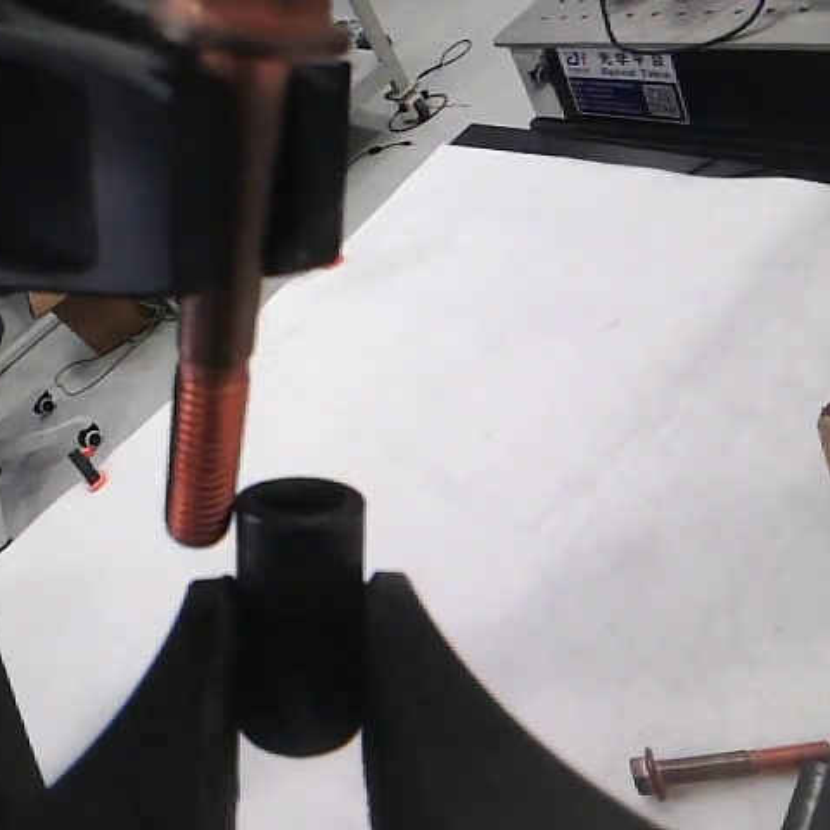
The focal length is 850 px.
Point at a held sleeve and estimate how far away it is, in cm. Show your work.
Position in the image: (301, 517)
Opposite edges: (298, 756), (300, 478)
Apparent size = √((300 - 298)² + (756 - 478)²) = 278 px
Real size ≈ 3.5 cm
Distance from the camera = focal length × real size / apparent size = 850 × 3.5 / 278 = 10.7 cm
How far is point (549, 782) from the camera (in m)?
0.073
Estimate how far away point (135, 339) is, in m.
2.680
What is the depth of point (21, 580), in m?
0.715
